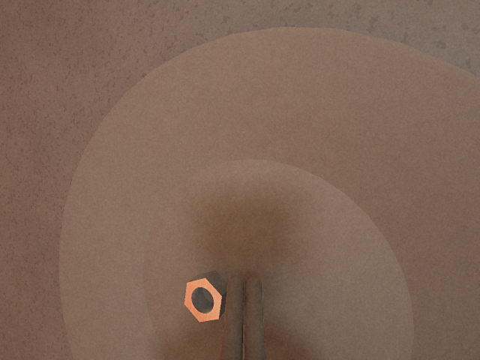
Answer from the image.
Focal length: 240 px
The left-right offset of the plate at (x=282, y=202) with respect to the end effector is 1.7 cm to the right.
Compared with the jaws, the nut is off to the left.
Along the tool axis, the plate sits beyond the tool tip by 1.7 cm.
For the fingertips to be even with the nut, the arm must advance 0.8 cm.
The sideways correction needed to align the end effector with the surface at (x=153, y=137) is 4.8 cm to the left.
The hand-frame displacement from the fingertips to the surface at (x=315, y=61) is 2.5 cm to the right, 9.6 cm up and 1.8 cm forward.
Ignoring sideways offset, the surface at (x=153, y=137) is ahead of the fingertips along the approach axis by 4.2 cm.
In the wrist camera view, aligning the jaws with the surface at (x=208, y=2) takes a move of 2.0 cm to the left and 12.6 cm up.
